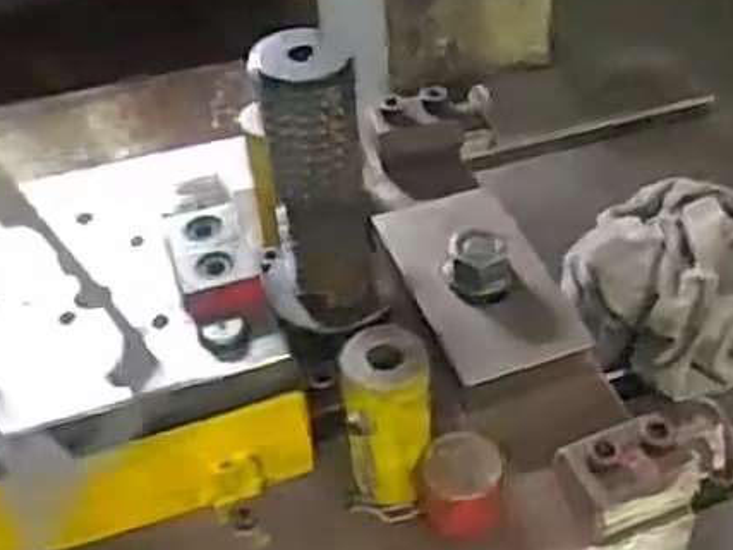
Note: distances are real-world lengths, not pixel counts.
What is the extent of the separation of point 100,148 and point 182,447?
888 mm

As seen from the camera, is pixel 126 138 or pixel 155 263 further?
pixel 126 138

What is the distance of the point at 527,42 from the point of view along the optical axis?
1069 mm

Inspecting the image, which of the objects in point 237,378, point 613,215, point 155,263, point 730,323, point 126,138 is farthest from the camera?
point 126,138

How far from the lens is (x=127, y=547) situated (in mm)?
532

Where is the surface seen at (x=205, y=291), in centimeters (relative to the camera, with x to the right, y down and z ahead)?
(-8.0, 0.8, 53.7)

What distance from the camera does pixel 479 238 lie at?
619mm

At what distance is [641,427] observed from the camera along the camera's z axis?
1.682 ft

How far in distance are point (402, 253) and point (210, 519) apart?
20.1 cm

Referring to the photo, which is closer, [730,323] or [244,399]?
[244,399]

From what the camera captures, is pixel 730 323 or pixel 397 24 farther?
pixel 397 24

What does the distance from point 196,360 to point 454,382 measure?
14.9 cm

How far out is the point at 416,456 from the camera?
510mm

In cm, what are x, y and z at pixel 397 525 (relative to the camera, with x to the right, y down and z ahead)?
(1.6, 12.8, 53.9)

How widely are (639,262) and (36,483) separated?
0.486 meters

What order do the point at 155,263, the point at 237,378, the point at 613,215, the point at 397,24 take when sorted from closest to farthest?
the point at 237,378 < the point at 155,263 < the point at 613,215 < the point at 397,24

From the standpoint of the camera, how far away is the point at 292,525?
1.791ft

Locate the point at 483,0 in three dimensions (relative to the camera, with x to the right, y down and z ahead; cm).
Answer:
(11.4, -26.7, 102.1)

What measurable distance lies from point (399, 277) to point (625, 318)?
19.5cm

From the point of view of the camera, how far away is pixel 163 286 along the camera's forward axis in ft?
1.796

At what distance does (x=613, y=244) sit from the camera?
770 mm

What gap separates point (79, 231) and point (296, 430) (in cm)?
15.9

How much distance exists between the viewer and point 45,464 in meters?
0.409
